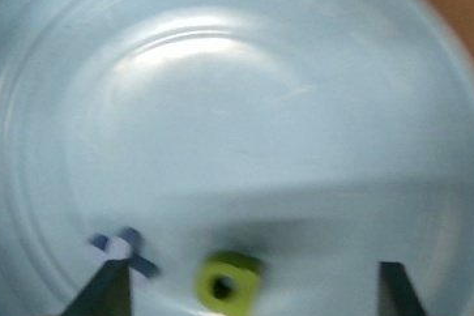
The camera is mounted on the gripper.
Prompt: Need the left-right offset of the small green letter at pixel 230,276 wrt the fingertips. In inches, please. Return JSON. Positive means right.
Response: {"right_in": -0.4}

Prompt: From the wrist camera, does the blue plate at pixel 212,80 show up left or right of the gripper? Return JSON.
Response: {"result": "left"}

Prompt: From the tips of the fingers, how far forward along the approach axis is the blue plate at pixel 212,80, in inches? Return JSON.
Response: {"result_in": 1.0}

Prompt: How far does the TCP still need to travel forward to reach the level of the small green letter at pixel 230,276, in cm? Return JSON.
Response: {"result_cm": 3.0}

